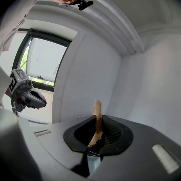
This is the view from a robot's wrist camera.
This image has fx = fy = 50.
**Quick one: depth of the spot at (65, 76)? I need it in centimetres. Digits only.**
66.0

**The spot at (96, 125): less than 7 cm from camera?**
nope

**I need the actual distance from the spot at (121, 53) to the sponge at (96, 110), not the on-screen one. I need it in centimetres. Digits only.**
133.6

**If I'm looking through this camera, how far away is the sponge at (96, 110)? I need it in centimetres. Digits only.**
10.5

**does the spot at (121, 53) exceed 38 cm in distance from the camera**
yep

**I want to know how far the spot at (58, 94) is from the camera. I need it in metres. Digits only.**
0.675

